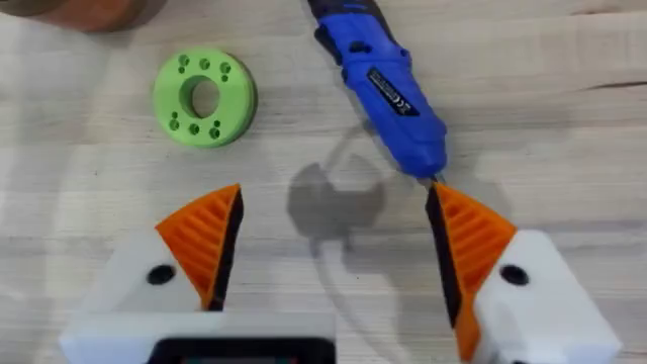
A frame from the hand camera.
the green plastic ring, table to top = 2.1 cm
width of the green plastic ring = 9.1 cm
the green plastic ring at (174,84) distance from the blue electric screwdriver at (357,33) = 16.6 cm
